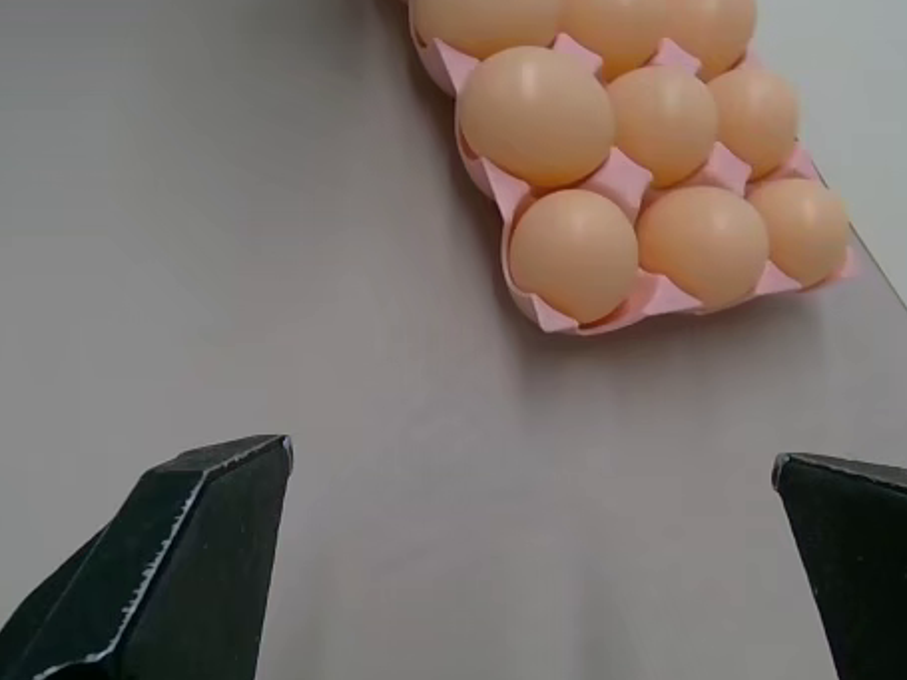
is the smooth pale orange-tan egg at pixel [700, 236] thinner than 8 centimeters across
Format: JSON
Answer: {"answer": true}
